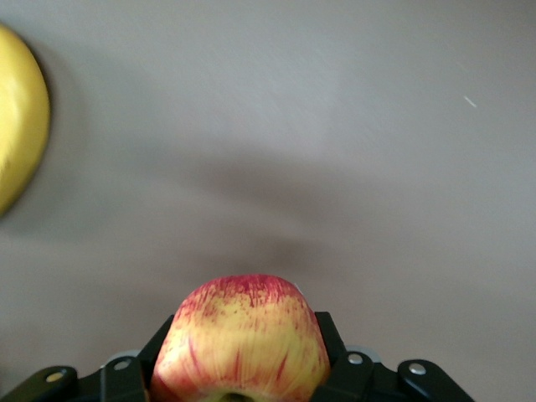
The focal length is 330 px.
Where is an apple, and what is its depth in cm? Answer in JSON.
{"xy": [244, 342], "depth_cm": 10.4}
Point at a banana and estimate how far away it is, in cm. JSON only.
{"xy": [25, 105], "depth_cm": 25.0}
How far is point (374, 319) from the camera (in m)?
0.311
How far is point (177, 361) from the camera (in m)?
0.104
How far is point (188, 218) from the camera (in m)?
0.293
